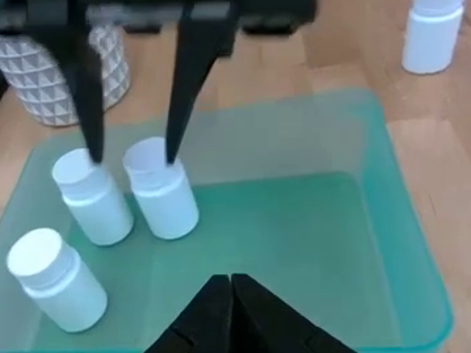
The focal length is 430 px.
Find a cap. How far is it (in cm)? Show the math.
Position in the image: (40, 256)
Opposite edges: (17, 278), (62, 238)
Size in the image = sqrt((62 - 17)^2 + (278 - 238)^2) = 60 px
Actual size ≈ 3.4 cm
Distance from the camera = focal length * actual size / size in the image = 430 * 3.4 / 60 = 24.4 cm
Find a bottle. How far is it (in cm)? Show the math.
Position in the image: (437, 12)
Opposite edges: (408, 20), (458, 31)
Size in the image = sqrt((458 - 408)^2 + (31 - 20)^2) = 51 px
Actual size ≈ 4.0 cm
Distance from the camera = focal length * actual size / size in the image = 430 * 4.0 / 51 = 33.7 cm
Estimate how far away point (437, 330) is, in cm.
17.7
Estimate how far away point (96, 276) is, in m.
0.319
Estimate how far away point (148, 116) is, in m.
0.442
